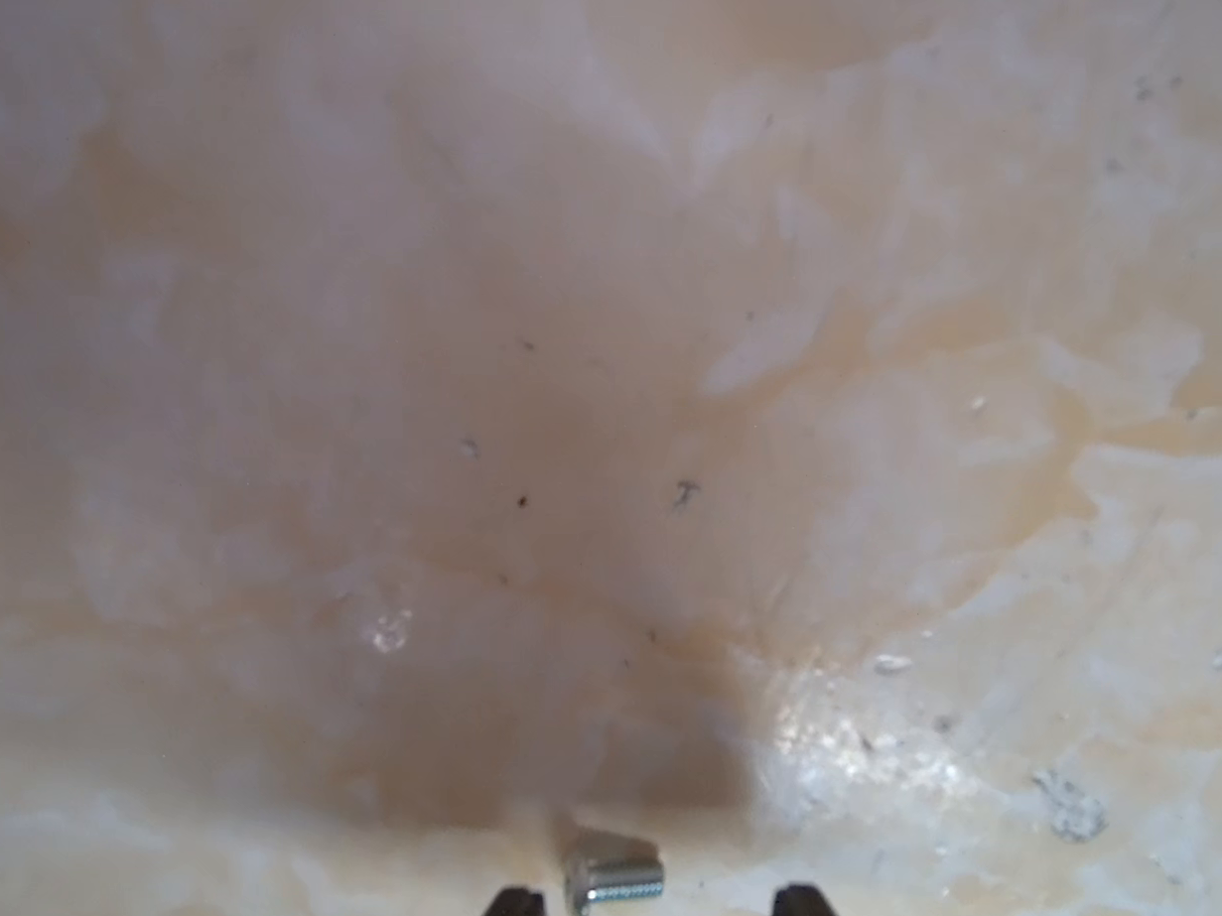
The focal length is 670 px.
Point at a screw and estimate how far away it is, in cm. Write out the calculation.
Pixel: (630, 877)
Edges: (565, 891), (662, 891)
Apparent size = 662 − 565 = 97 px
Real size ≈ 1.6 cm
Depth = focal length × real size / apparent size = 670 × 1.6 / 97 = 11.1 cm
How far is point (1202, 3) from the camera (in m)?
0.084
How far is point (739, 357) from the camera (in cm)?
9.3
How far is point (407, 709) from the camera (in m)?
0.105
